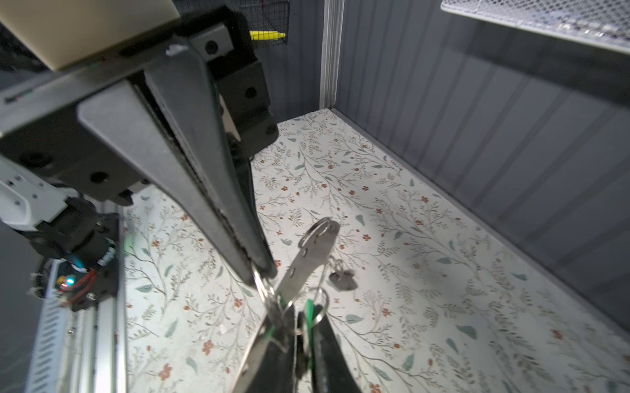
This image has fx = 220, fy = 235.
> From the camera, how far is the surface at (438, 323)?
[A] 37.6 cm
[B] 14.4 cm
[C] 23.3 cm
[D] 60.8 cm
[A]
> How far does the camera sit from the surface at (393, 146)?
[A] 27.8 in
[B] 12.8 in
[A]
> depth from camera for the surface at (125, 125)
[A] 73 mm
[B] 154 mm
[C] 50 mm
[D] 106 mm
[A]
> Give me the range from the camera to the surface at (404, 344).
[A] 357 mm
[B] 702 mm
[A]
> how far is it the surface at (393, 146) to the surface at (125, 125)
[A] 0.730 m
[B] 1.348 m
[A]
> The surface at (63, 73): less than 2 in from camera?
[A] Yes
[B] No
[B]
